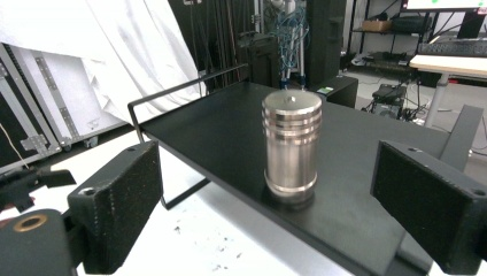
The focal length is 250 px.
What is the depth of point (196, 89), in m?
2.050
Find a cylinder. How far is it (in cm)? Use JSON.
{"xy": [291, 147], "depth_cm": 16.7}
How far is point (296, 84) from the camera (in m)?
2.617
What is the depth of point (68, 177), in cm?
33.2
